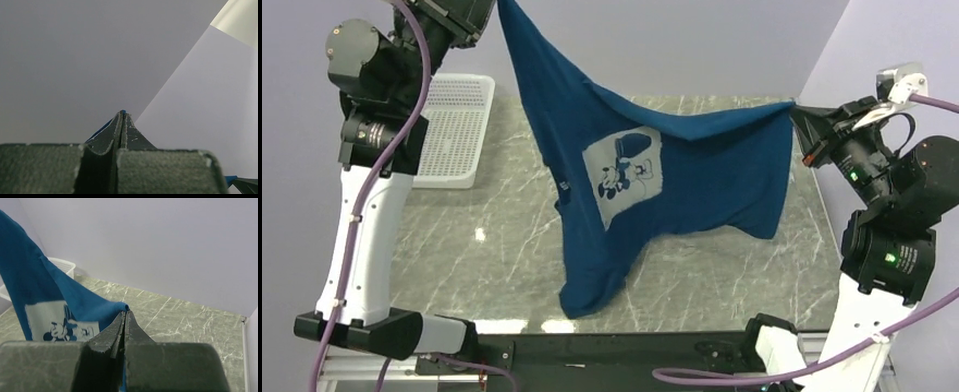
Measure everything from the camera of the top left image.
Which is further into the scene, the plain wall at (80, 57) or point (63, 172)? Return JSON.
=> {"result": "plain wall at (80, 57)"}
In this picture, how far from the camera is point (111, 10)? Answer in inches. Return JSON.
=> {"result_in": 19.8}
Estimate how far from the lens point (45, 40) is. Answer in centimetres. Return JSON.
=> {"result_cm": 45.4}
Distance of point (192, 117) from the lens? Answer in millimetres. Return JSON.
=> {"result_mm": 844}
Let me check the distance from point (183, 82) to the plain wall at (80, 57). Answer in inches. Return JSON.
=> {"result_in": 22.7}
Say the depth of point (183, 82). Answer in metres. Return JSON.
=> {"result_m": 0.897}
